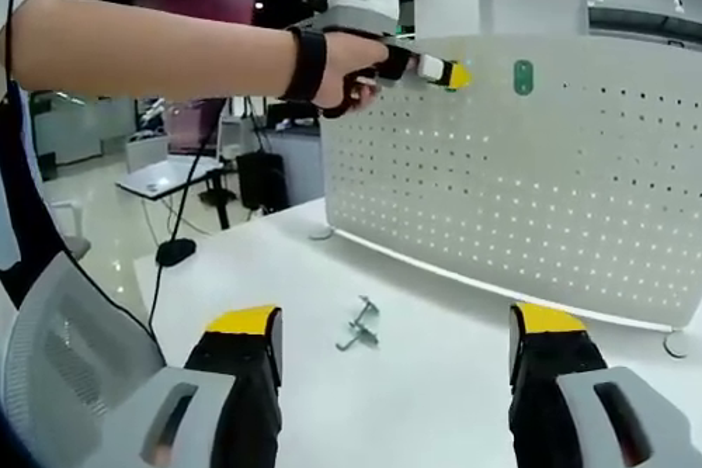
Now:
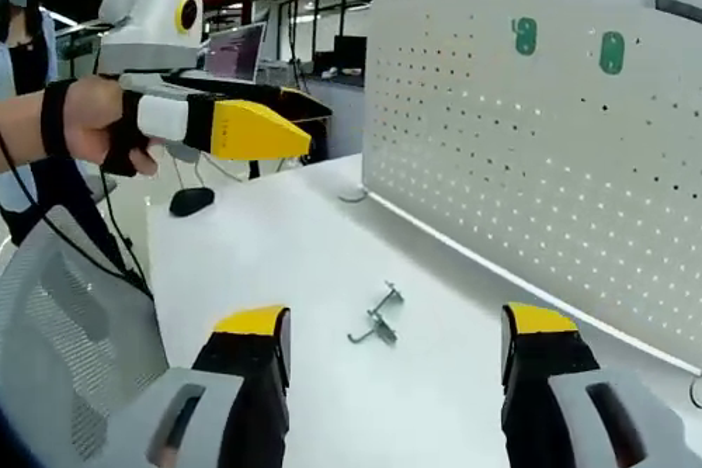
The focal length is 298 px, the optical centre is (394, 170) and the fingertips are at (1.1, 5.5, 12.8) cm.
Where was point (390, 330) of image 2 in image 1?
[372, 335]
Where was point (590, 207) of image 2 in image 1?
[543, 211]
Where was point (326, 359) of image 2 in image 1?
[316, 366]
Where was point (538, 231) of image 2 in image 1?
[500, 240]
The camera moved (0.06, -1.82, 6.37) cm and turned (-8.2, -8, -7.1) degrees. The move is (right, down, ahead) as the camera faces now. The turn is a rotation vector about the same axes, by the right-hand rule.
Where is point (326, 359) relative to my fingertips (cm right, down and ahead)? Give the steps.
In image 1: (316, 366)
Lens distortion: too large to triangulate
Estimated depth ≈ 25.0 cm
Right of the camera ≈ -6.9 cm
Down from the camera ≈ 18.9 cm
From the fingertips = (right, down, depth) - fingertips = (-6.9, 18.9, 25.0) - (1.1, 5.5, 12.8) = (-8.0, 13.4, 12.2) cm
If I closed now, would that point be between the fingertips? no
